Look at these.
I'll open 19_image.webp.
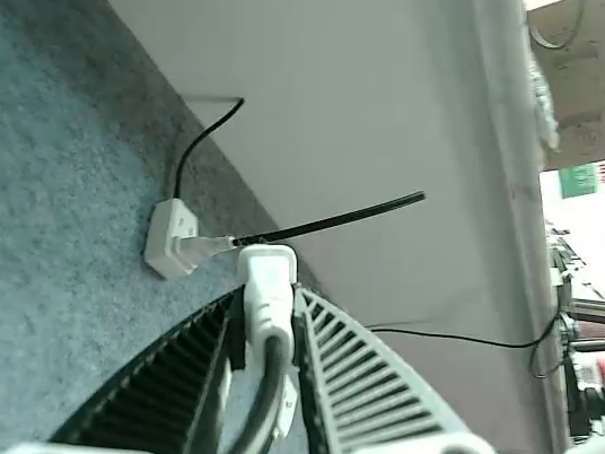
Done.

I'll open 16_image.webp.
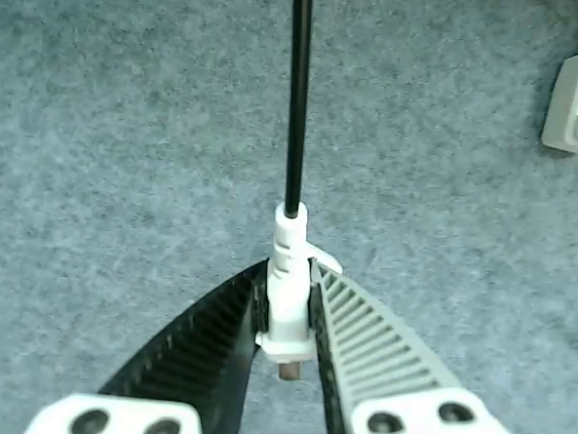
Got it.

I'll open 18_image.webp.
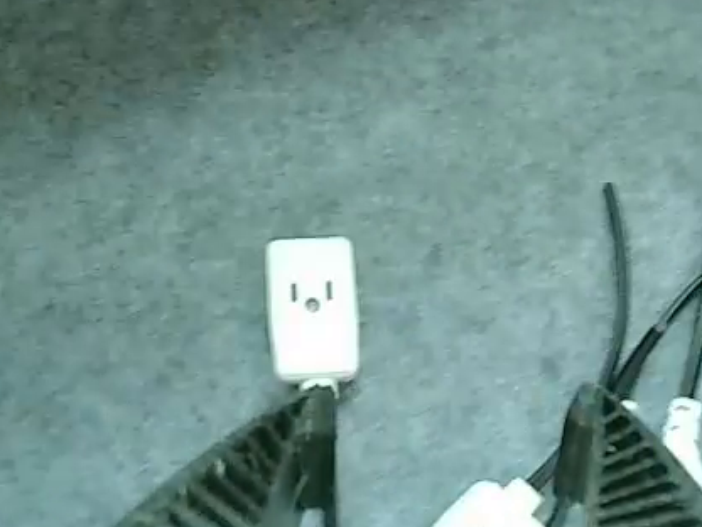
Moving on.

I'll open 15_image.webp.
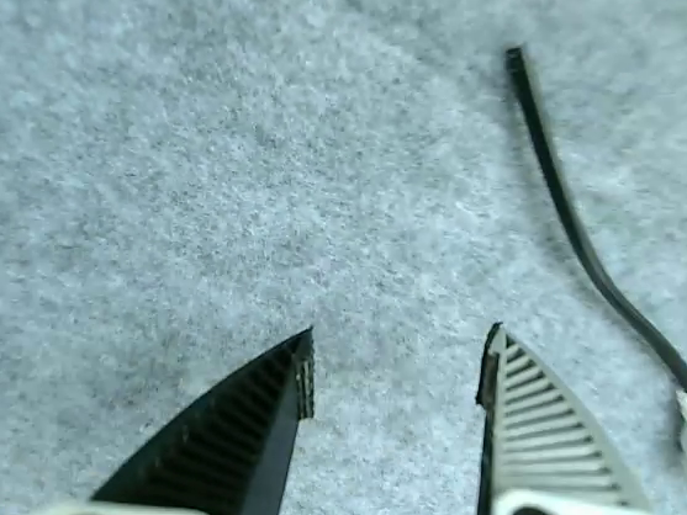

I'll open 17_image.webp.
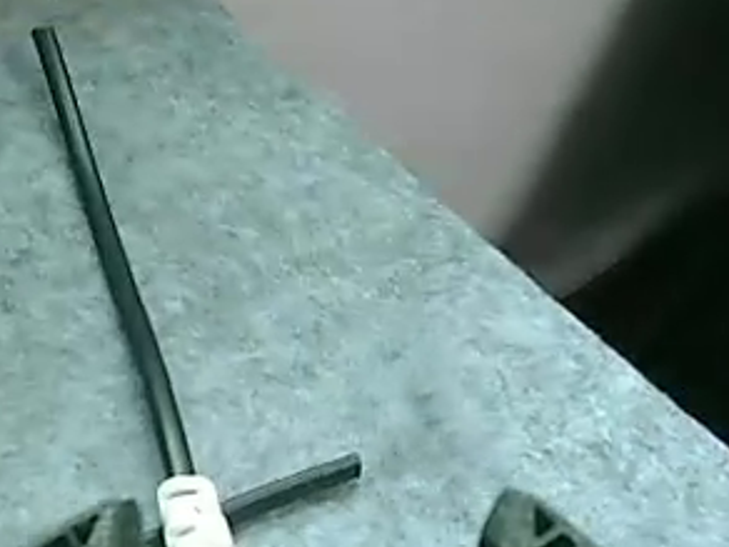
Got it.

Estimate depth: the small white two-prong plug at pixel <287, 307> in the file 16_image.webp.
121 mm

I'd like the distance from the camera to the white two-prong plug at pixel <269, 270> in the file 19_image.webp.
129 mm

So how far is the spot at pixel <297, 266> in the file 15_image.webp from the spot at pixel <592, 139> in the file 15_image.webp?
81 mm

